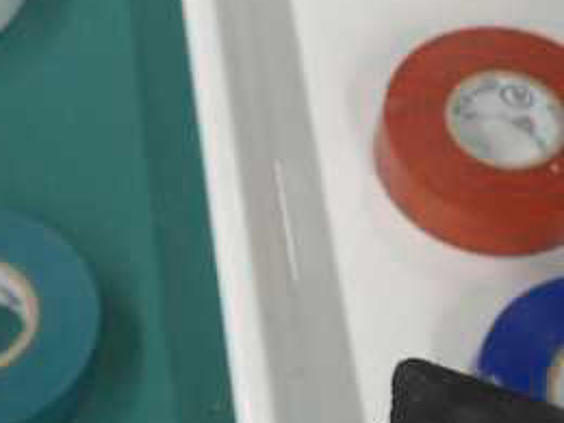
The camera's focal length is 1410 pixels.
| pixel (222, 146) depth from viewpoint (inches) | 14.9 |
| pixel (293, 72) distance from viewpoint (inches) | 17.6 |
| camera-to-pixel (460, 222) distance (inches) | 16.1 |
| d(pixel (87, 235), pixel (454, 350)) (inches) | 4.3 |
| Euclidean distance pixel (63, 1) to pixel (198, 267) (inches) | 4.2 |
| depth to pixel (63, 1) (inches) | 17.8 |
